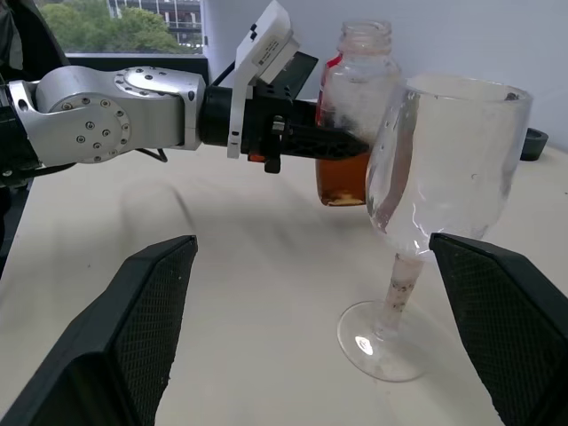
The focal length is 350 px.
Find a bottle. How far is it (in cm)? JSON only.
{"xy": [359, 79], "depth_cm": 29.0}
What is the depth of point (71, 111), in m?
0.250
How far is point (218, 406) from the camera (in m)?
0.206
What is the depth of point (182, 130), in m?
0.304
